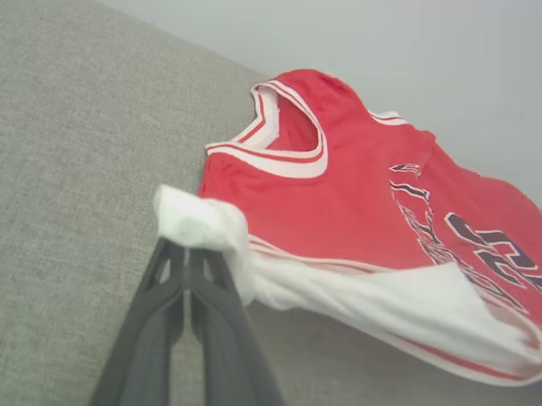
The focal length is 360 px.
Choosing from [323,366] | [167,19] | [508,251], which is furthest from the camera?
[167,19]

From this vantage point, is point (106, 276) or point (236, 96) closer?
point (106, 276)

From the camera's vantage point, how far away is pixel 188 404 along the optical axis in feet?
0.470

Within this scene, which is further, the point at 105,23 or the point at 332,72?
the point at 332,72

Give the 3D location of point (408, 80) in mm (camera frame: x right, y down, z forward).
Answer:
(220, -200, 635)

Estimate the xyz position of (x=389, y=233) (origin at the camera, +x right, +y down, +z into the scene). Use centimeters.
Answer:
(8.6, 2.2, 28.5)

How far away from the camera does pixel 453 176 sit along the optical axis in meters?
0.423

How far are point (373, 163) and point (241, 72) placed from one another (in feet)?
0.527

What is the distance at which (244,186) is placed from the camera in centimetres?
23.9

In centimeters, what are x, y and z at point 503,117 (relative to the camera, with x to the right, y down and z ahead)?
(40.0, -14.9, 70.0)

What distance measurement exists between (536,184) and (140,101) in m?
0.844

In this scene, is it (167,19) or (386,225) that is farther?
(167,19)

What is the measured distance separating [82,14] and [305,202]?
265 millimetres

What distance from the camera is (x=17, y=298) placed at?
130 millimetres

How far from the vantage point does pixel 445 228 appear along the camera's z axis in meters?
0.340

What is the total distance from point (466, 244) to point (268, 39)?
0.402 m

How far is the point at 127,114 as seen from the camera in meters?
0.235

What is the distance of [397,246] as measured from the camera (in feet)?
0.910

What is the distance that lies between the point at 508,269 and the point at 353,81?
388 mm

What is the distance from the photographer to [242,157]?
0.255 metres

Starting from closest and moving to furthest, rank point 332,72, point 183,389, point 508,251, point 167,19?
point 183,389 < point 508,251 < point 167,19 < point 332,72

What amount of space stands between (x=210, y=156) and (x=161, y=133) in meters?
0.038

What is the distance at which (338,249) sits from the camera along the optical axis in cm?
24.3
